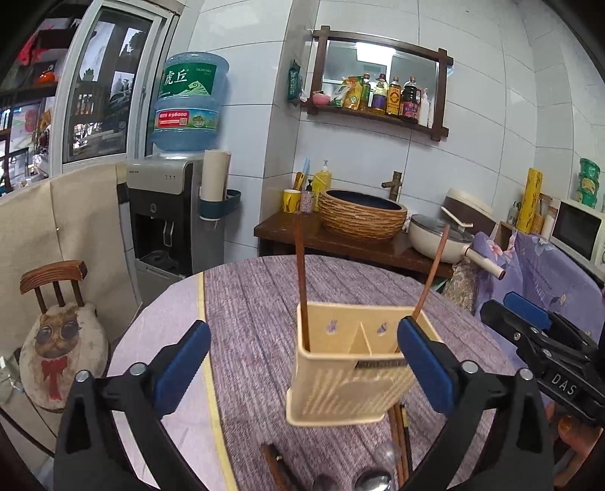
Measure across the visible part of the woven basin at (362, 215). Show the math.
Real span ≈ 34.3 cm
Edges: (318, 207), (402, 226)
Span in pixels = sqrt((402 - 318)^2 + (226 - 207)^2) = 86 px
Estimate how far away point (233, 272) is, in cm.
54.3
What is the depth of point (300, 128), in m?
1.110
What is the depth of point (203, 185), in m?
0.684
